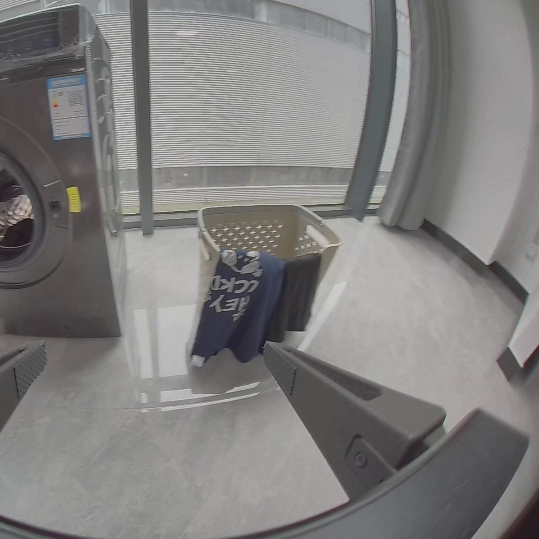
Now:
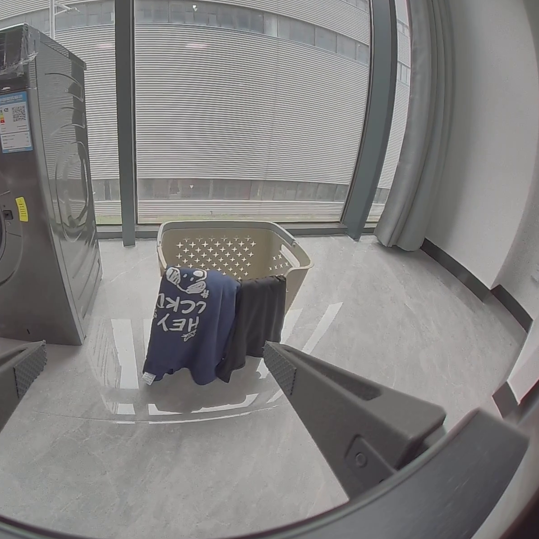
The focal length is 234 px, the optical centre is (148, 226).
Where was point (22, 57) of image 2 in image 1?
[80, 38]
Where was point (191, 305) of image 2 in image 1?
[244, 284]
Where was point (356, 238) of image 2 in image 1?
[360, 219]
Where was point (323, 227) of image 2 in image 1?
[328, 209]
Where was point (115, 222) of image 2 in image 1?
[133, 211]
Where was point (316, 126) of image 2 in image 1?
[321, 113]
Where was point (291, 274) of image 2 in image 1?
[326, 251]
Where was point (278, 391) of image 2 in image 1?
hidden
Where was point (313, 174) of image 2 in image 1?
[318, 159]
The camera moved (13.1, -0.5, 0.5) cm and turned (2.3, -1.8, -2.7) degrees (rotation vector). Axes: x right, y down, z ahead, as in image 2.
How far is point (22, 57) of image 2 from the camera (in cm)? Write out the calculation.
Match in image 1: (80, 38)
Lens distortion: too large to triangulate
Estimated depth: about 31.7 cm
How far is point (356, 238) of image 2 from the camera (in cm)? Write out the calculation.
Match in image 1: (360, 219)
Lens distortion: too large to triangulate
Estimated depth: about 126.2 cm
